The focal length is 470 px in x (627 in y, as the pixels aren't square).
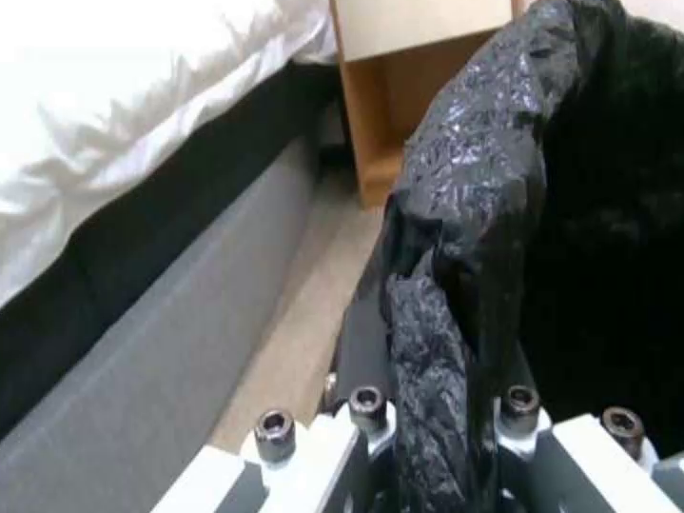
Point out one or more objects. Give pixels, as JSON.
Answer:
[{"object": "crinkled bag", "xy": [450, 254]}]

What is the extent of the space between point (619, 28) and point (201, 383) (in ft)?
2.15

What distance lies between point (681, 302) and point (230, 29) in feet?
2.26

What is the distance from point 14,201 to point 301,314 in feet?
1.69

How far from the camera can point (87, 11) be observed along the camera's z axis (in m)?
0.54

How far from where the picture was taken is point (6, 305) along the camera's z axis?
18.41 inches

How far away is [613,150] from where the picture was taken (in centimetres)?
16.7

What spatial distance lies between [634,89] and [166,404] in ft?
2.02

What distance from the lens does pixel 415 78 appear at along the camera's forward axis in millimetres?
1333

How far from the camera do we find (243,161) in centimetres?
86.1

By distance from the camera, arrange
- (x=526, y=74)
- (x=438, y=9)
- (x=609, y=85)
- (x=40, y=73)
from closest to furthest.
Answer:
(x=526, y=74), (x=609, y=85), (x=40, y=73), (x=438, y=9)

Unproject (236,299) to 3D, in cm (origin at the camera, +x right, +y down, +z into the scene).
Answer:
(-17.6, 5.5, 79.8)

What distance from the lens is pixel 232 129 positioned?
82.5cm

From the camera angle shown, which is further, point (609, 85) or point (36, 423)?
point (36, 423)

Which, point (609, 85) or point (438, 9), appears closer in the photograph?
point (609, 85)

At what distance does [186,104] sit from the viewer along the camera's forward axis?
0.66 meters

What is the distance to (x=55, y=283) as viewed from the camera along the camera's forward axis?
0.52 metres

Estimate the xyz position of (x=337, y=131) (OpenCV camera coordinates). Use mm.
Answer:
(-13, -303, 1547)
